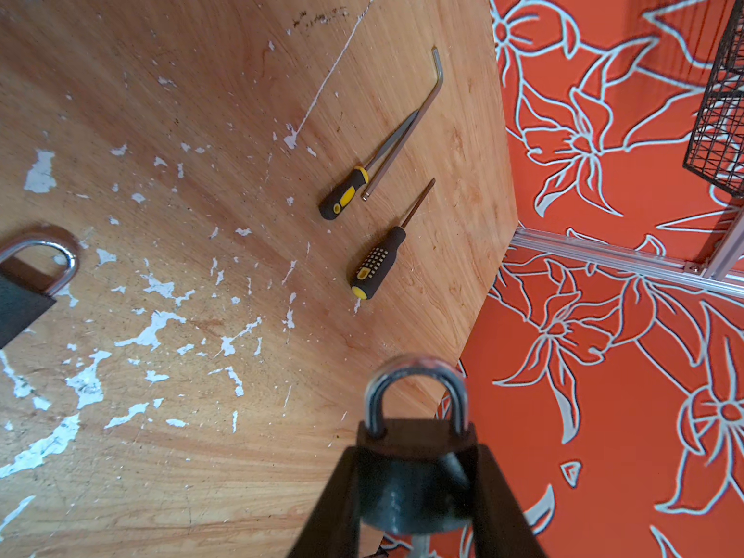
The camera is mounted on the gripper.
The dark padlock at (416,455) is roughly 3 centimeters across.
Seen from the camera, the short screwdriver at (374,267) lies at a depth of 34 centimeters.
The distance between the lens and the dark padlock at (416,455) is 8 centimeters.
